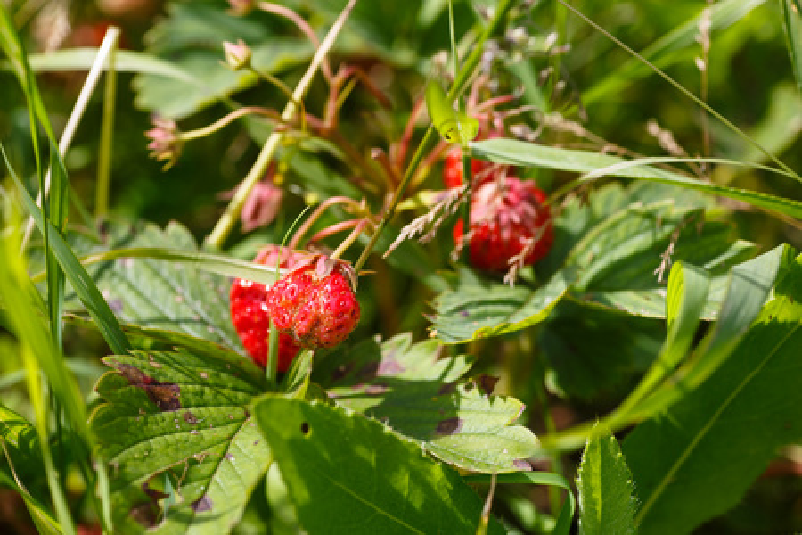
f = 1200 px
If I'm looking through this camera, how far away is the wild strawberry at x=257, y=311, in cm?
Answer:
15.1 cm
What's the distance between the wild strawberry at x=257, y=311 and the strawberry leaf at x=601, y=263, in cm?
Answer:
4.7 cm
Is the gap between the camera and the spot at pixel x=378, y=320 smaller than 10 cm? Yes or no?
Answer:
no
